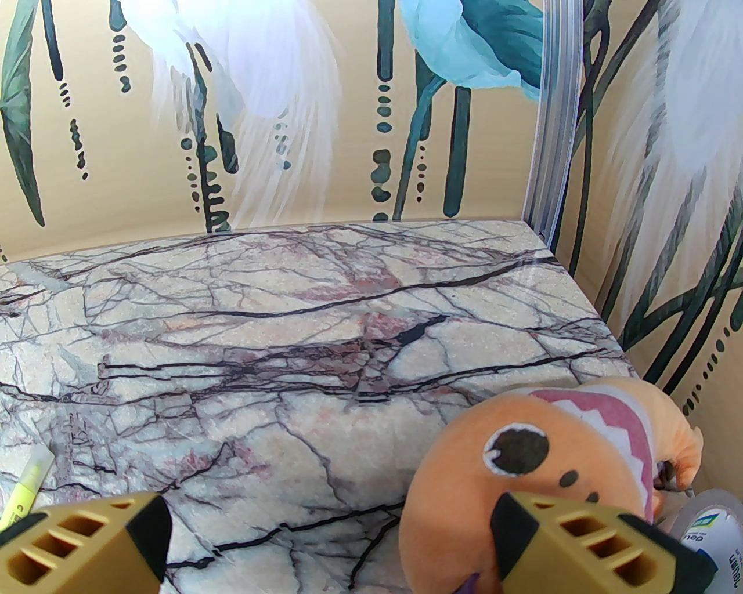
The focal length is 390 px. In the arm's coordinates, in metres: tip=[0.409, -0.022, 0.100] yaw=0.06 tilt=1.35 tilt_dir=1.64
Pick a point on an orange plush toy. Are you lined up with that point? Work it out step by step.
Orange plush toy: at (594, 442)
Going straight down, the gripper lands at: (345, 565)
Gap right in the picture ~ 0.088 m
Gap up in the picture ~ 0.011 m
Picture right, in the arm's axes = (cos(yaw), sin(yaw)) = (cos(0.06), sin(0.06)) = (0.998, 0.060)
Picture up, in the arm's axes = (-sin(yaw), cos(yaw)) = (-0.060, 0.998)
Move = gap right * picture right + gap up * picture up = 0.088 * (0.998, 0.060) + 0.011 * (-0.060, 0.998) = (0.087, 0.016) m
Target = tip + move = (0.409, -0.022) + (0.087, 0.016) = (0.496, -0.006) m
Length of the move = sqrt(0.087**2 + 0.016**2) = 0.088 m
Lined up (within 0.02 m)? 0.088 >= 0.02, so no
